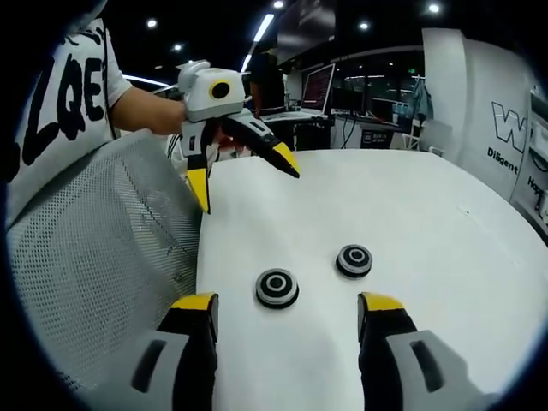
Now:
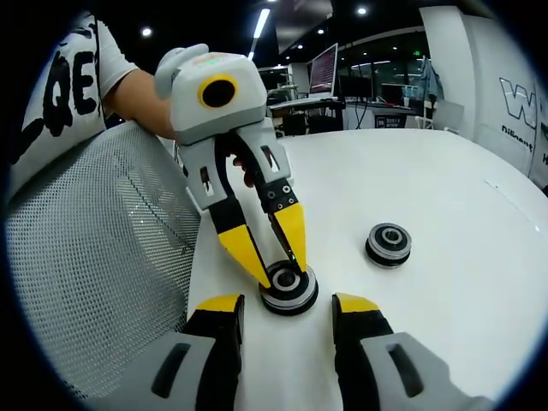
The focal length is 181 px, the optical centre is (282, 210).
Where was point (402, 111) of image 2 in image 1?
[389, 128]
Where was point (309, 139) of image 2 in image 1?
[297, 156]
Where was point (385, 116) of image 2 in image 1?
[373, 131]
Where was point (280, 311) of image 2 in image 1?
[270, 305]
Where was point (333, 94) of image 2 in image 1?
[324, 112]
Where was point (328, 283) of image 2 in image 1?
[306, 287]
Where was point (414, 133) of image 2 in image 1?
[398, 154]
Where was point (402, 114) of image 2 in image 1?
[390, 130]
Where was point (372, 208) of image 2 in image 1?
[345, 230]
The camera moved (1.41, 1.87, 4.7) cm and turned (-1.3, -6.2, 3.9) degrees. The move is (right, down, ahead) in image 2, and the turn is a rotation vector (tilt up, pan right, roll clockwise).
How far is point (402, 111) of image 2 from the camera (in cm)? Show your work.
Match in image 1: (389, 128)
Lens distortion: too large to triangulate
Depth ≈ 151.9 cm
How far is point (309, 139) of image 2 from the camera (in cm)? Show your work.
Match in image 1: (297, 156)
Lens distortion: too large to triangulate
Depth ≈ 50.7 cm
